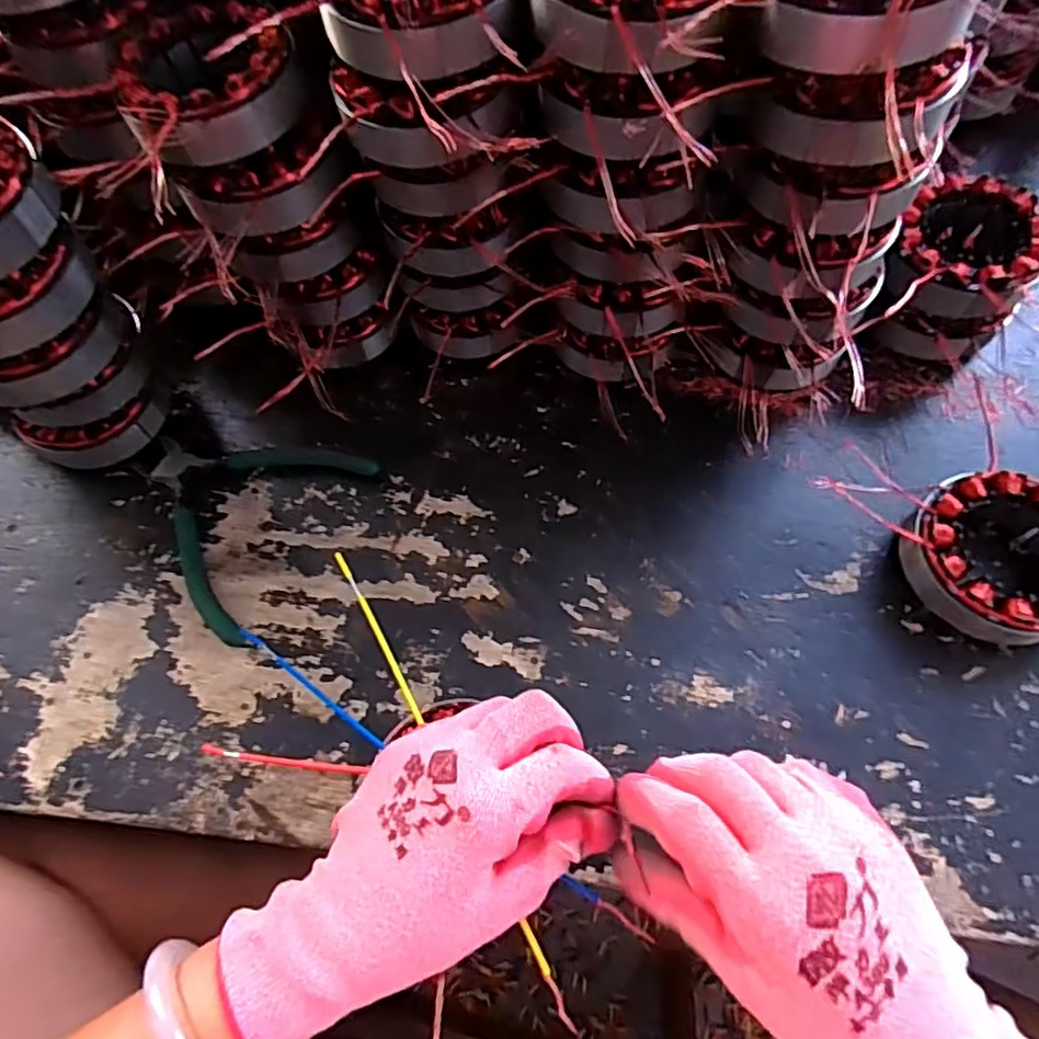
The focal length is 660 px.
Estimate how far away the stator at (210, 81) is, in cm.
31.8
